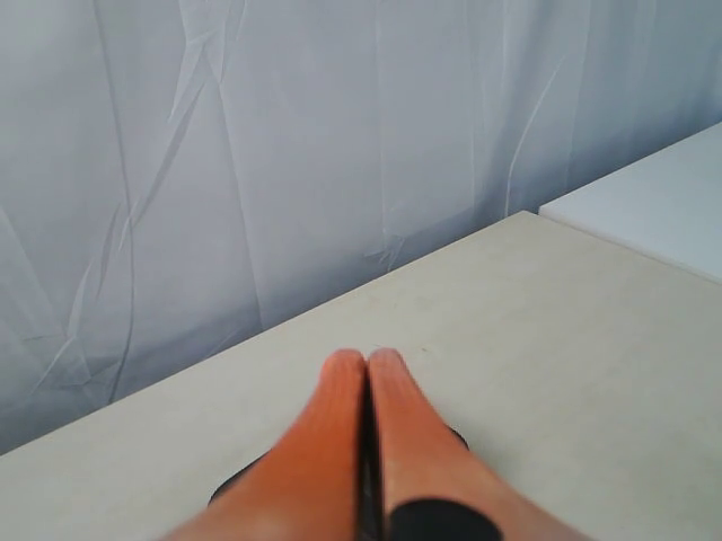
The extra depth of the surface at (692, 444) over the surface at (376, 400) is 51.6 cm.
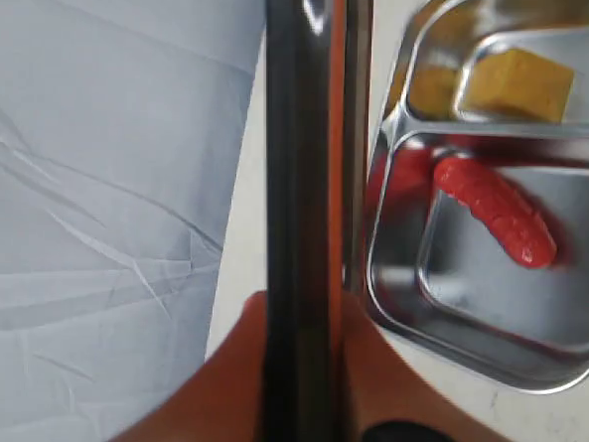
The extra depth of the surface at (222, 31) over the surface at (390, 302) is 24.3 cm.
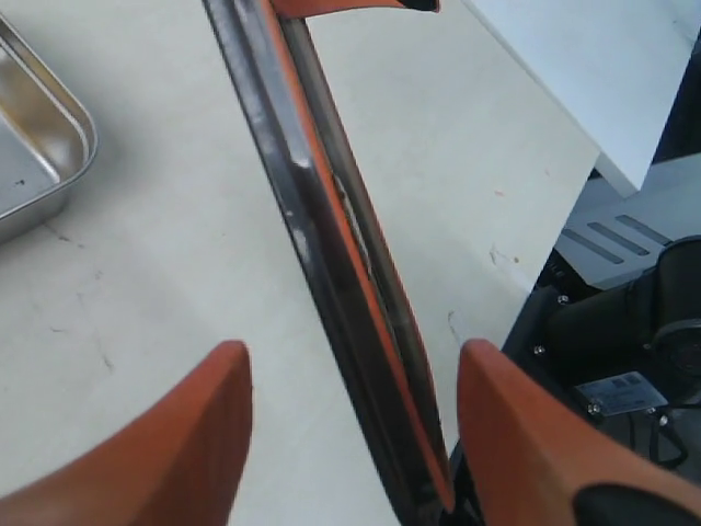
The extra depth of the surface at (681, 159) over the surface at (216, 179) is 85.6 cm.
